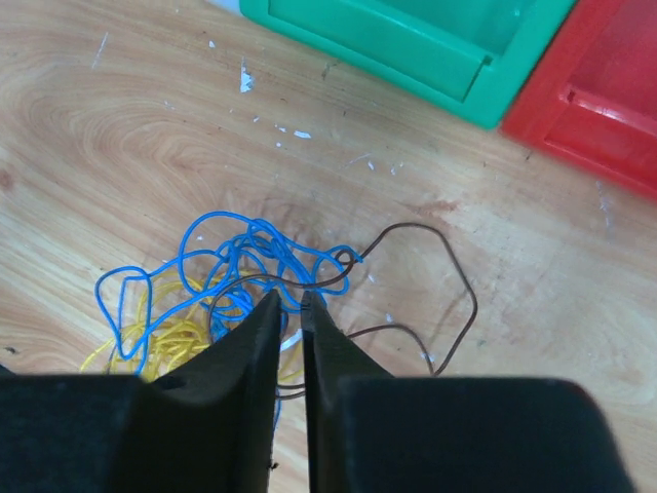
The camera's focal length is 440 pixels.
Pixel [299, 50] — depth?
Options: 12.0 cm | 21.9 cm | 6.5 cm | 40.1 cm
21.9 cm
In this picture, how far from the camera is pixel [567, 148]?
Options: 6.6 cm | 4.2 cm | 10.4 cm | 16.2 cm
16.2 cm
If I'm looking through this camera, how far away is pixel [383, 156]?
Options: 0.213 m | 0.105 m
0.213 m
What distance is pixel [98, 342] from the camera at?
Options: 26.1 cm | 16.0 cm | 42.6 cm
26.1 cm
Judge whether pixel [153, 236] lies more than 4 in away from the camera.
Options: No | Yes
Yes
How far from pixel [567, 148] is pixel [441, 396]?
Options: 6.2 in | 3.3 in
6.2 in
